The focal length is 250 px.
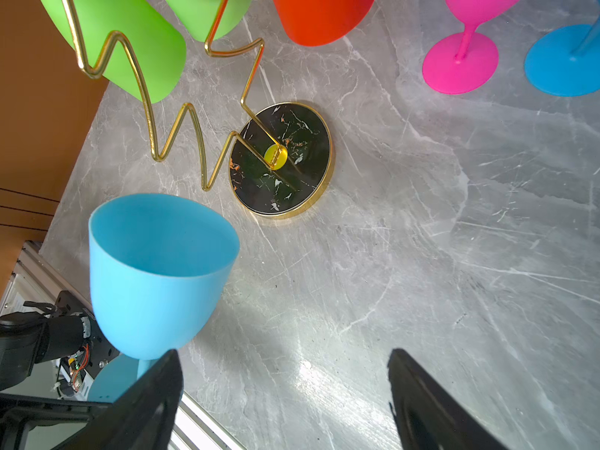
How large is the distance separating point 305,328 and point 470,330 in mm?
170

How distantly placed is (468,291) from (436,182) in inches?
4.36

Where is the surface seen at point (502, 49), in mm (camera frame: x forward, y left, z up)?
(292, -225, 184)

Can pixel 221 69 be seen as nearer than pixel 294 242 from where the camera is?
No

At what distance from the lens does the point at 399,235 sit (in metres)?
0.29

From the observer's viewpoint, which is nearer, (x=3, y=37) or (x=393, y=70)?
(x=393, y=70)

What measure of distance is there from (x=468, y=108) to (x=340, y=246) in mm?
205

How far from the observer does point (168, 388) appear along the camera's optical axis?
84mm

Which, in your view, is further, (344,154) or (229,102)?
(229,102)

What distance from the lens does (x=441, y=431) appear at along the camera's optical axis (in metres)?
0.07

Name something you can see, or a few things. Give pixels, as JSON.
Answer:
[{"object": "bowl", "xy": [155, 272]}]

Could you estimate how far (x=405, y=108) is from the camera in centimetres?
31.7

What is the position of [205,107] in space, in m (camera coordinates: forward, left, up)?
(0.434, 0.170, 0.196)

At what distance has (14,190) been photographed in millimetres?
513

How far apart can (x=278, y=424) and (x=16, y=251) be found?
70.2cm

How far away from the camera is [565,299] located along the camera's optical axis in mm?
243

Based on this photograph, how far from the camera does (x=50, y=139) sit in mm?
532

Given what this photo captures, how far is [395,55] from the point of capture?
33.2 centimetres
